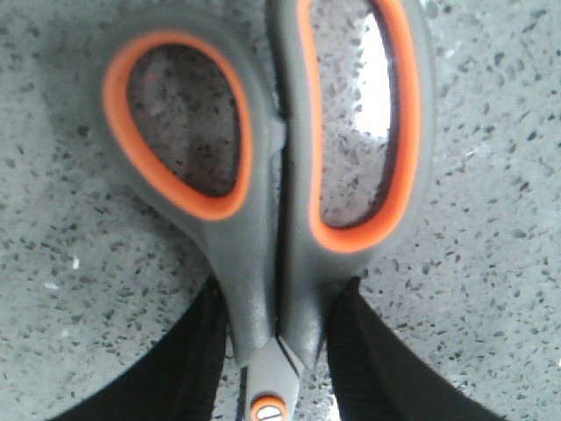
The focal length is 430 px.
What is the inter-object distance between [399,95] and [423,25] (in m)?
0.016

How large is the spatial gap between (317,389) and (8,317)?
0.093 m

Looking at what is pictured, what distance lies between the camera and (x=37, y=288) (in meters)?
0.122

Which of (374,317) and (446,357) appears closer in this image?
(374,317)

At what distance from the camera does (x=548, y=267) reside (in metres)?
0.120

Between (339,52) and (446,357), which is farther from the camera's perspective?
(446,357)

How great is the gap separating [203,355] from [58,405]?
84 millimetres

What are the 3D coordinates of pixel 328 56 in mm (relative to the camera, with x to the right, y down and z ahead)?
(11, -32, 102)

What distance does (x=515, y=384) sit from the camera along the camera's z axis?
13.2 centimetres

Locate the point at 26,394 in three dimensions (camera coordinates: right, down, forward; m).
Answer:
(-0.078, 0.062, 0.133)

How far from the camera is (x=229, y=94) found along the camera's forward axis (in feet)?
0.342

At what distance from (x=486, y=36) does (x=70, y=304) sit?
0.129 m

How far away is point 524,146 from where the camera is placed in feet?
0.357

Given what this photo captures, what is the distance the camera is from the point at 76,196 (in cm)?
11.3

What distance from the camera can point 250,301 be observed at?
0.104m

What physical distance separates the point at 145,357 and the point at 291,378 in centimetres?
5.3

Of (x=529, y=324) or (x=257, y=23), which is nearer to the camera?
(x=257, y=23)

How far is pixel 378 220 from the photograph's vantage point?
0.109 metres

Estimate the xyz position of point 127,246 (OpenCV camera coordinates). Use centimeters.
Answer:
(-4.2, 1.5, 11.8)

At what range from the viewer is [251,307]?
0.105 m
